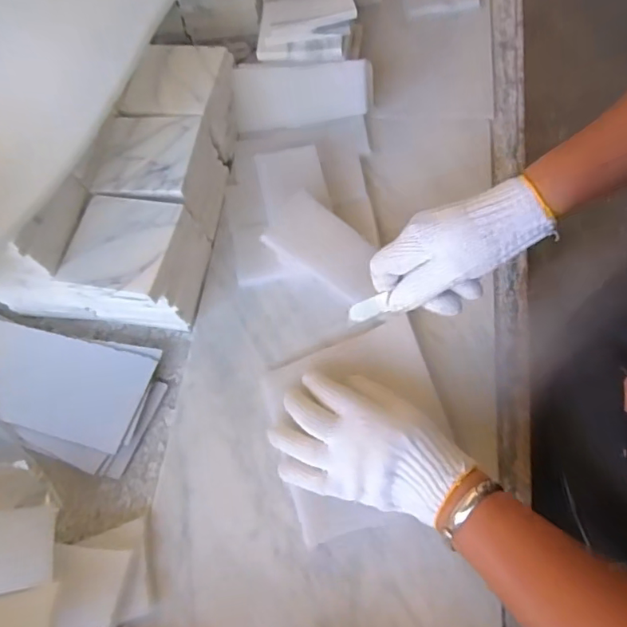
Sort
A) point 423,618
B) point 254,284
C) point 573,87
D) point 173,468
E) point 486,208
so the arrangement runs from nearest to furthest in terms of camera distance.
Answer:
point 486,208, point 423,618, point 173,468, point 254,284, point 573,87

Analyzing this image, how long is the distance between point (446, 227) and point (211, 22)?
49.2 cm

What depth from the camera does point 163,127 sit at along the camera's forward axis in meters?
0.54

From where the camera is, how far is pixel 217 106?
570mm

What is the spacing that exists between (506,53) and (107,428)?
0.65 m

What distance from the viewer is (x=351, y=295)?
20.40 inches

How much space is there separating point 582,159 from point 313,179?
283mm

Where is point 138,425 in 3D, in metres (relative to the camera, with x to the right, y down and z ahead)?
(-0.171, 0.109, 0.502)

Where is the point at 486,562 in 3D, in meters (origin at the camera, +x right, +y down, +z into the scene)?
(0.116, 0.168, 0.346)

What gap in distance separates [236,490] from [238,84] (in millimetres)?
448

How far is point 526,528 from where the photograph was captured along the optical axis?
13.58 inches

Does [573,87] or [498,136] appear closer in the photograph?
[498,136]

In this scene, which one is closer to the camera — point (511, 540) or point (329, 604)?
point (511, 540)

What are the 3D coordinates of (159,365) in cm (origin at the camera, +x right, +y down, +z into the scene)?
(-16.0, 5.4, 53.6)

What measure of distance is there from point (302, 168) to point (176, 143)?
0.14 metres

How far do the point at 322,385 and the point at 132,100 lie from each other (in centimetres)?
37.1

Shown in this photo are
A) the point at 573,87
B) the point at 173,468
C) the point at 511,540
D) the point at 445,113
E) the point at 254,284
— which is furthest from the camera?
the point at 573,87

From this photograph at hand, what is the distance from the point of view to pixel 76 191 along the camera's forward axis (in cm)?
50.1

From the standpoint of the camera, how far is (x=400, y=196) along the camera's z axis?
57.9cm

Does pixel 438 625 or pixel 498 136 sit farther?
pixel 498 136

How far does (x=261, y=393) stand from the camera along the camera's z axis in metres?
0.50

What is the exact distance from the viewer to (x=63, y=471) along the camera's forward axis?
495 mm

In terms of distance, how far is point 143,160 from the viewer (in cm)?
52.6
